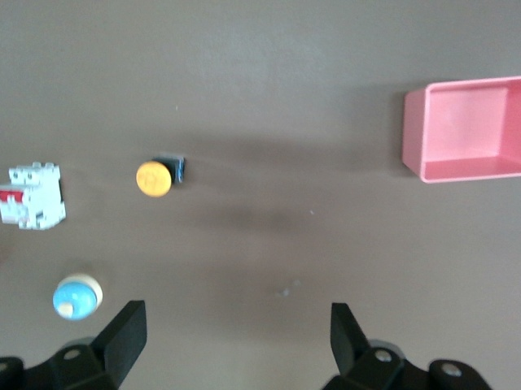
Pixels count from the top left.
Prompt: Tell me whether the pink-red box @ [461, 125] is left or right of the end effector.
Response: right

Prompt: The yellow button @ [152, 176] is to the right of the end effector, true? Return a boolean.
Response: false

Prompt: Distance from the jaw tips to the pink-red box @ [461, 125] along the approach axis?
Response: 0.259 m

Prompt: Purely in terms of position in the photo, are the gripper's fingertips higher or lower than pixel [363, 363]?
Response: higher

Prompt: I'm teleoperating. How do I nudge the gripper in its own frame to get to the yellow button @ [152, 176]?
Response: 0.111 m left, then 0.059 m up, then 0.200 m forward

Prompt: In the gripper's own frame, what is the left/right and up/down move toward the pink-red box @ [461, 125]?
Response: 0.275 m right, then 0.123 m up

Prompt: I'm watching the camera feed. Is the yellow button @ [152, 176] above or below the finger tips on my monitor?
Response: above

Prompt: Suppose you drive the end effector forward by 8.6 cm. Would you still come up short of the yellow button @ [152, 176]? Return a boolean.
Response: true

